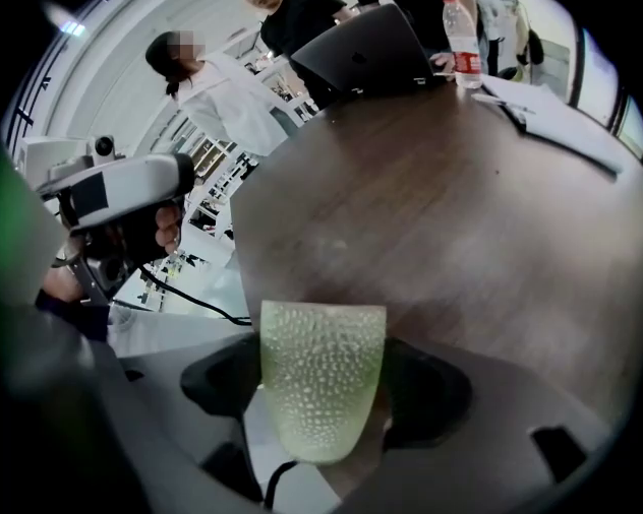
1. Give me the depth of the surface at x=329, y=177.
It's roughly 223 mm from the lens.
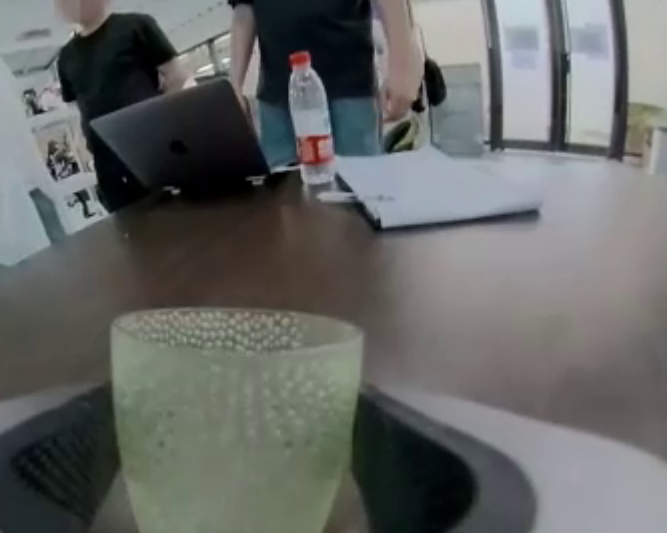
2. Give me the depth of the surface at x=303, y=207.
It's roughly 453 mm from the lens.
